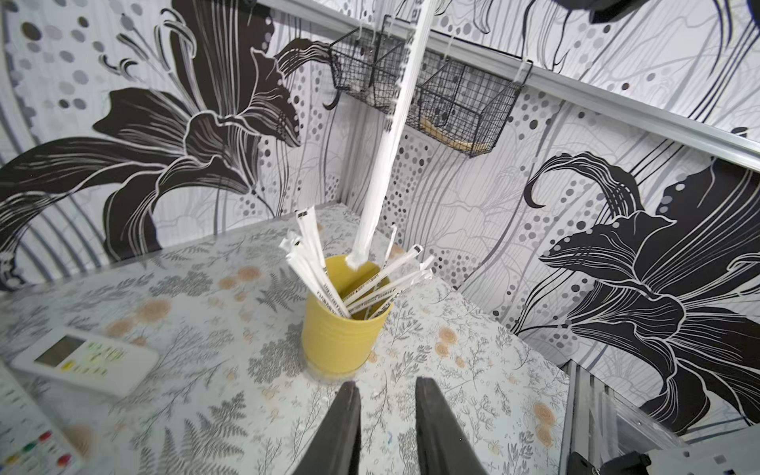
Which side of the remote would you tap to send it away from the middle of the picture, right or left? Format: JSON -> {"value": "right"}
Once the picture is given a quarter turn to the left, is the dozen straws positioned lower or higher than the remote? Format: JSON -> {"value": "higher"}
